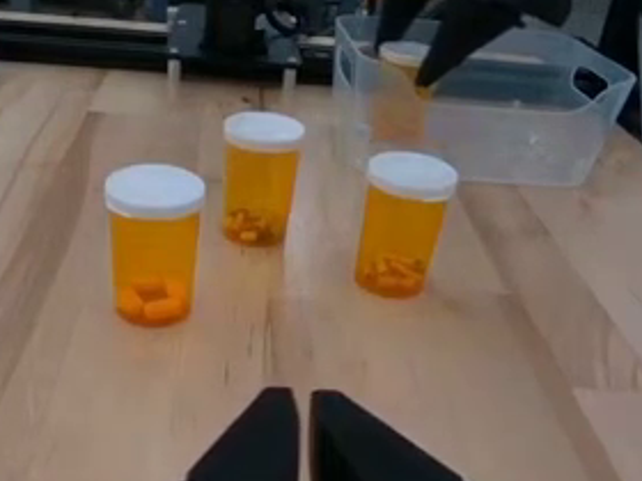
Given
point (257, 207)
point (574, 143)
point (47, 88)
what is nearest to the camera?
point (257, 207)

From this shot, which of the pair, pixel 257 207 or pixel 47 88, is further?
pixel 47 88

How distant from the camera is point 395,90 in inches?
21.19

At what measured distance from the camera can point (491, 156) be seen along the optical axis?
572 mm

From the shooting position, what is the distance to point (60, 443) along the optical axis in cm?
28.1

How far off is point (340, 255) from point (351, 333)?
0.272ft

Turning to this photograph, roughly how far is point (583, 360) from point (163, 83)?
479mm

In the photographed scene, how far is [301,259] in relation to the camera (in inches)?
17.31

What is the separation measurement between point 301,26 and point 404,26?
175mm

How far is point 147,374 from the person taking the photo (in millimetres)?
327

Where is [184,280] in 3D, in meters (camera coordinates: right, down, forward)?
(-0.067, 0.020, 0.358)

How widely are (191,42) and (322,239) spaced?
34.8 cm

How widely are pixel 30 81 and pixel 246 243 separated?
1.142 feet

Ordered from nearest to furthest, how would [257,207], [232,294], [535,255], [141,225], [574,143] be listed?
[141,225] < [232,294] < [257,207] < [535,255] < [574,143]

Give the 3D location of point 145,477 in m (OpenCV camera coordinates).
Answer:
(-0.067, 0.091, 0.273)

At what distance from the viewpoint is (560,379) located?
370mm

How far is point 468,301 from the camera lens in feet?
1.387

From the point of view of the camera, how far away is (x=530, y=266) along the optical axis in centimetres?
47.0

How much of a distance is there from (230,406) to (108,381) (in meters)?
0.055

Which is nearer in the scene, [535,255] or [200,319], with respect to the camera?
[200,319]

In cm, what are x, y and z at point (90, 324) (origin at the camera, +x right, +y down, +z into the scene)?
(-11.4, 4.1, 35.4)

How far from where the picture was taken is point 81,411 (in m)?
0.299

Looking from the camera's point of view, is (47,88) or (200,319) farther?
(47,88)
